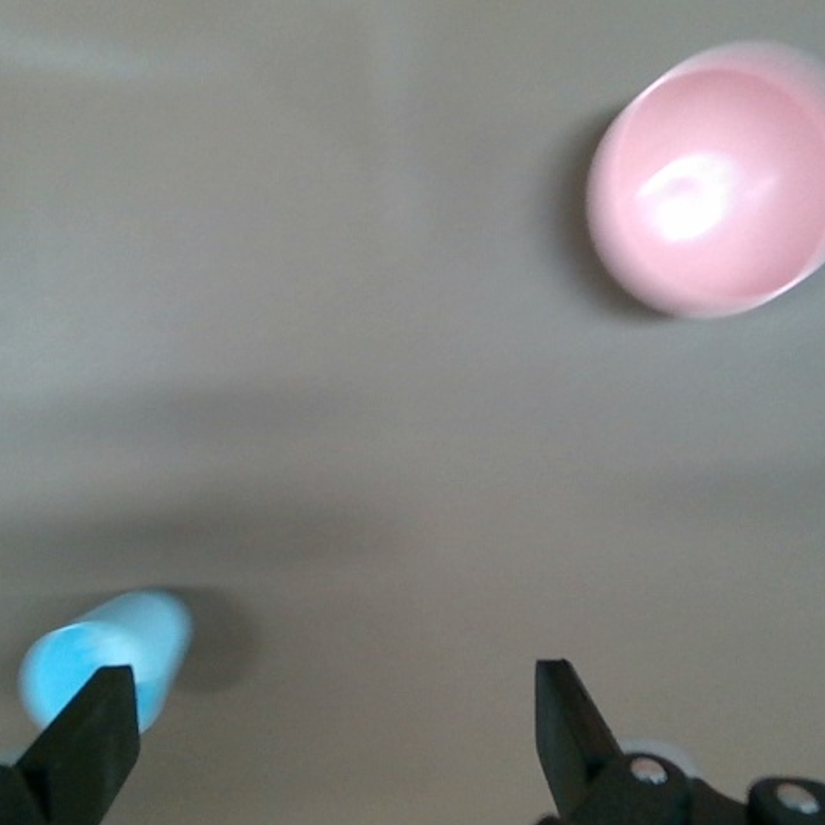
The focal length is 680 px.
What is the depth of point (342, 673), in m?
0.474
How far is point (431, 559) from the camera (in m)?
0.458
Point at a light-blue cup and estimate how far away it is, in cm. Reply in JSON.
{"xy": [141, 629], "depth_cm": 40.4}
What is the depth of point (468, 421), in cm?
44.4
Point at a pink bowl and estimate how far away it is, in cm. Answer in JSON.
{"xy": [727, 184], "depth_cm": 40.4}
